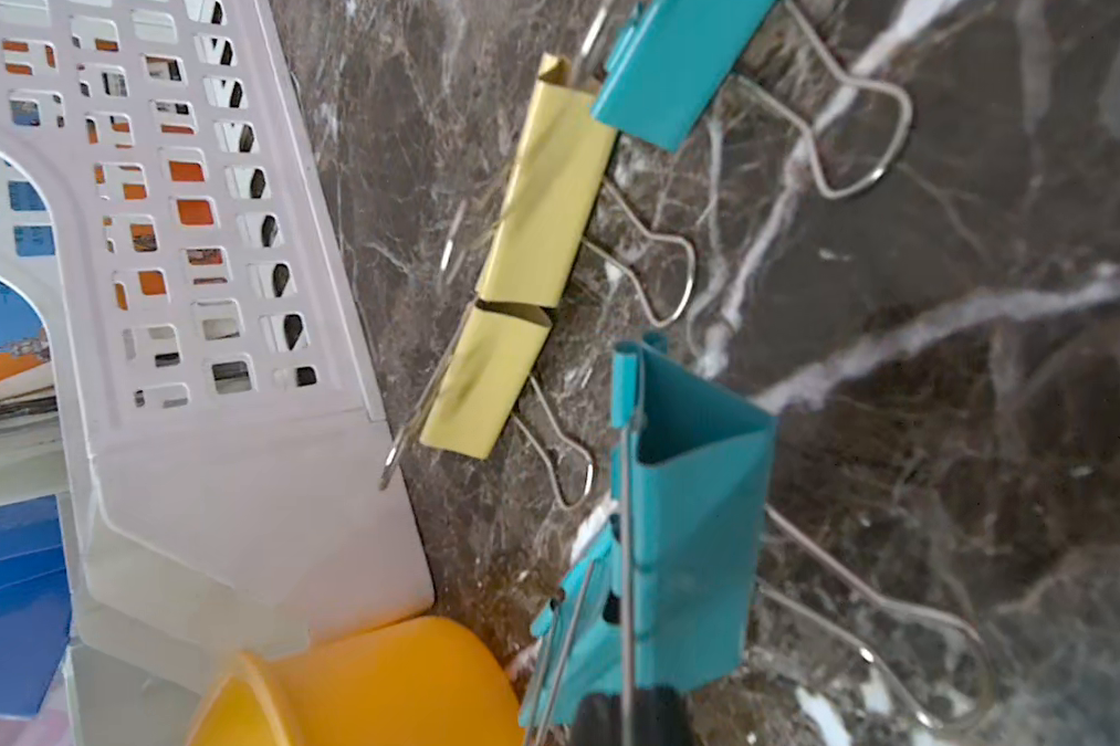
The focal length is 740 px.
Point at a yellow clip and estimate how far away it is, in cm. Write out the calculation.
Pixel: (562, 156)
Endpoints: (520, 303), (580, 91)
Apparent size = √((580 - 520)² + (303 - 91)²) = 220 px
True size ≈ 4.9 cm
Distance from the camera = focal length · true size / apparent size = 740 · 4.9 / 220 = 16.5 cm
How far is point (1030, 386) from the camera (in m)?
0.11
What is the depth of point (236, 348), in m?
0.26
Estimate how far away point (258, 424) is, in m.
0.25
